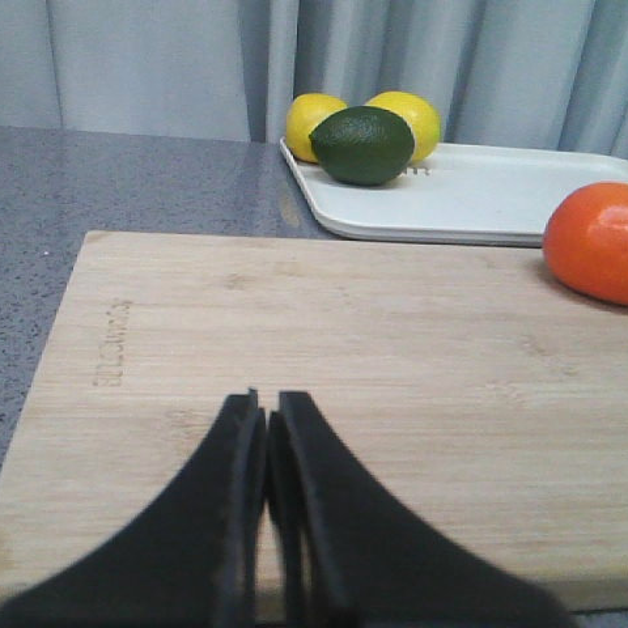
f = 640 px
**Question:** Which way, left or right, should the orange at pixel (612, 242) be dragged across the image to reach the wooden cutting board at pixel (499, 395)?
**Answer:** Left

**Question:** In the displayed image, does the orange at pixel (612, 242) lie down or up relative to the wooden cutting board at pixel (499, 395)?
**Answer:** Up

